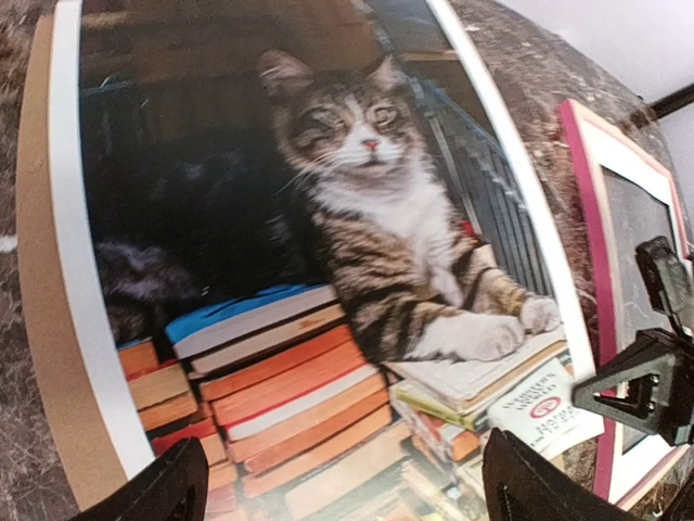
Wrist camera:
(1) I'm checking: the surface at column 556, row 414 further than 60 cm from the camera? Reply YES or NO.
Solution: NO
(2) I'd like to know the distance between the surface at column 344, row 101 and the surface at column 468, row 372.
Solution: 18.5 cm
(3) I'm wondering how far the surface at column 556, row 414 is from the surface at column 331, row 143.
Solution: 25.5 cm
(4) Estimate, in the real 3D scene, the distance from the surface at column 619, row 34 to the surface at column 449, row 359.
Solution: 59.5 cm
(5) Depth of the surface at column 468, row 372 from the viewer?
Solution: 21.1 cm
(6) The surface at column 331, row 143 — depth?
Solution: 20.8 cm
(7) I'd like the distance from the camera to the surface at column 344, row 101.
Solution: 21.9 cm
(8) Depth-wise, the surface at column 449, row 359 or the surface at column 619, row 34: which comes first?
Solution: the surface at column 449, row 359
